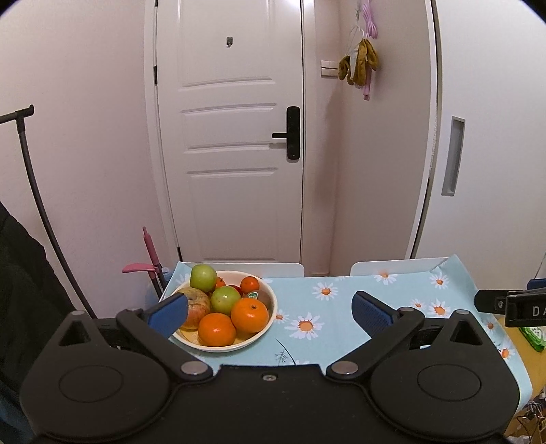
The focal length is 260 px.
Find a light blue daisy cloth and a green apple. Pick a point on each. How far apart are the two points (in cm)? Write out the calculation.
Light blue daisy cloth: pixel (313, 329), depth ≈ 42.1 cm
Green apple: pixel (203, 276), depth ≈ 43.6 cm
Difference across the image ≈ 21.3 cm
Depth difference = 43.6 − 42.1 = 1.5 cm
Straight-line distance = √(difference across the image² + depth difference²) = √(21.3² + 1.5²) = 21.4 cm
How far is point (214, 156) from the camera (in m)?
1.277
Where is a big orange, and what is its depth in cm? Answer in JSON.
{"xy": [217, 330], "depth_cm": 36.0}
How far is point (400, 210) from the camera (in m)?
0.641
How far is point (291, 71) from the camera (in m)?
1.060
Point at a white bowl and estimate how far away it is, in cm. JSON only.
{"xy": [232, 278], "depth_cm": 51.3}
